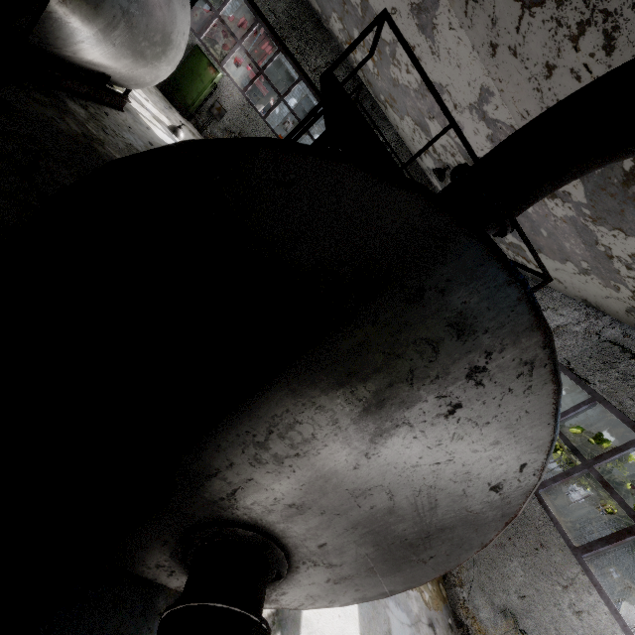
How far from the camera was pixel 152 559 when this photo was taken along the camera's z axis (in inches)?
101

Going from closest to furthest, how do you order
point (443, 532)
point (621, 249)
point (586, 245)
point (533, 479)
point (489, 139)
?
point (533, 479), point (443, 532), point (621, 249), point (586, 245), point (489, 139)

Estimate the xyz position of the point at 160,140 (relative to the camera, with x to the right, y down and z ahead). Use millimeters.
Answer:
(-4965, -5591, 10023)

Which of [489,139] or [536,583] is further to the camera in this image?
[489,139]

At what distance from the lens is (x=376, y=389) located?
1.84 metres

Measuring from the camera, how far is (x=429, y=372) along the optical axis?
5.83 feet

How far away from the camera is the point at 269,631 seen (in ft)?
6.81

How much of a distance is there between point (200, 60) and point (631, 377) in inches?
718

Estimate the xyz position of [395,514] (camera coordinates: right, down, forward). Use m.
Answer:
(0.55, 1.39, 2.25)

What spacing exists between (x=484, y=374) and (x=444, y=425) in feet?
1.32

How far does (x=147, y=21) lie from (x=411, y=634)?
12.6 m

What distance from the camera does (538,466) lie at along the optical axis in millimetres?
2020

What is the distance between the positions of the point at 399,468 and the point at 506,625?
6.48 meters

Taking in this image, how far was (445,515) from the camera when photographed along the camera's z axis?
2230 millimetres

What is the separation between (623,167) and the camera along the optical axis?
16.4 ft

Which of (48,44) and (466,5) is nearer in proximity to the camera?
(466,5)

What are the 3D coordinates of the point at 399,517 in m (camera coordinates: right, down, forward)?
(0.58, 1.42, 2.26)

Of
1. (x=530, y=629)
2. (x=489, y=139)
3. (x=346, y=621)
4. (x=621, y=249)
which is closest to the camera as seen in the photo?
(x=346, y=621)

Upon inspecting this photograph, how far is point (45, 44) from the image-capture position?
19.4 feet

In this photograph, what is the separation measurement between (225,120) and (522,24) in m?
13.0

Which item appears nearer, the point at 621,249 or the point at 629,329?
the point at 621,249

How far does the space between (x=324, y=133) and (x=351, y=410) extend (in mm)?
3185

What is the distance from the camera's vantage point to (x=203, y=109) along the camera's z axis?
14461 mm
